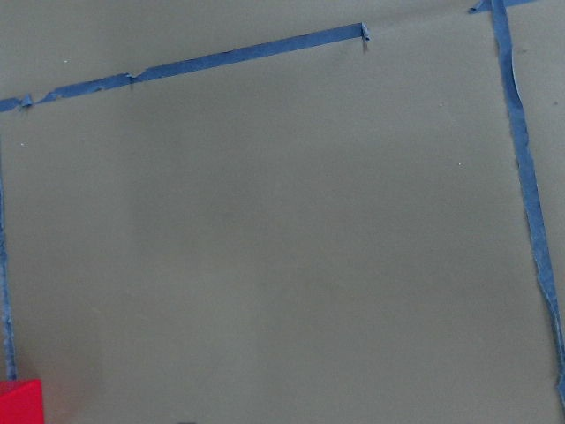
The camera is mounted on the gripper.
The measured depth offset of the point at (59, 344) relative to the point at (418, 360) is 1.7 inches.
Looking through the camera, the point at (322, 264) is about 11.4 inches away.
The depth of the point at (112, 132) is 12.7 inches.
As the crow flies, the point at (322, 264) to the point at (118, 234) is 6.2 inches.
